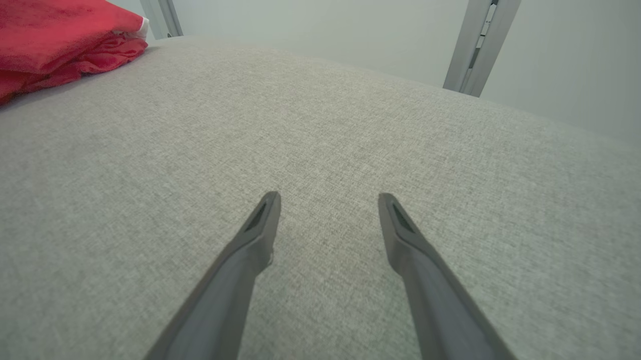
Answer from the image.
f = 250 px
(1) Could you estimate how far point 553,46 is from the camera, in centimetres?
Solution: 38 centimetres
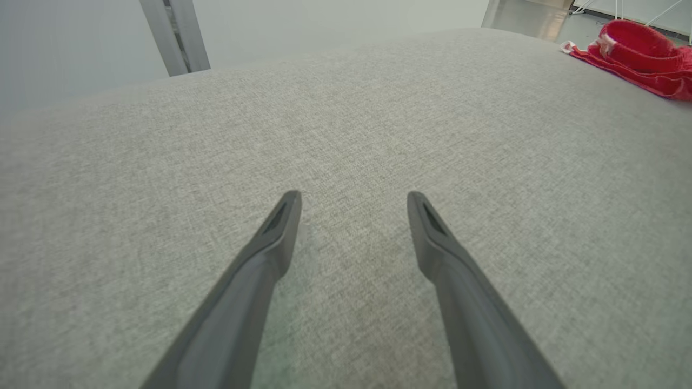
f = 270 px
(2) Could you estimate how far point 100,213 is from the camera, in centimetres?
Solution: 11 centimetres
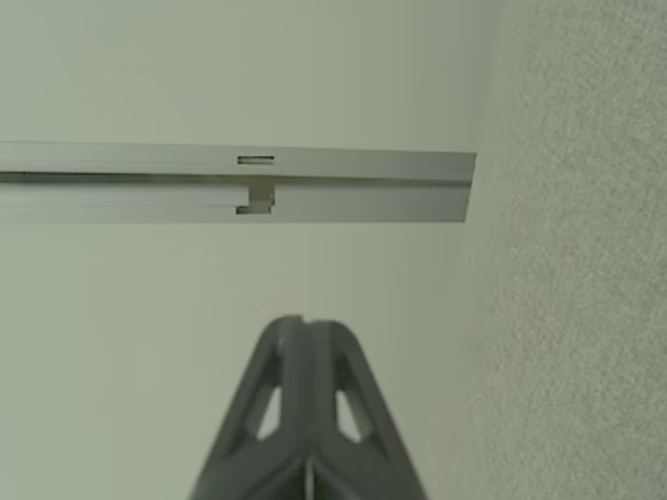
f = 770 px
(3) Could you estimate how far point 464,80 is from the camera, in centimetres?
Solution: 71 centimetres
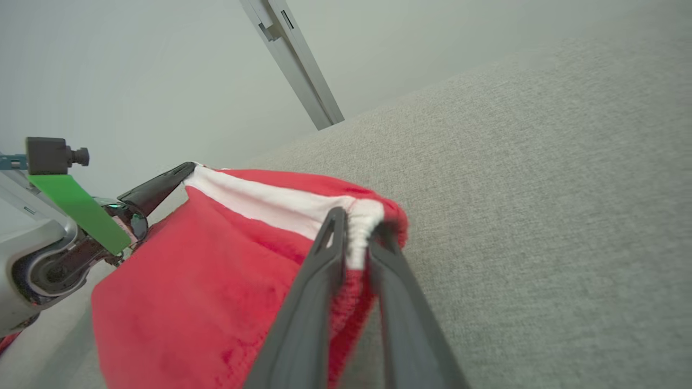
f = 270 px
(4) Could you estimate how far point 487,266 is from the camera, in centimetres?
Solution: 12 centimetres
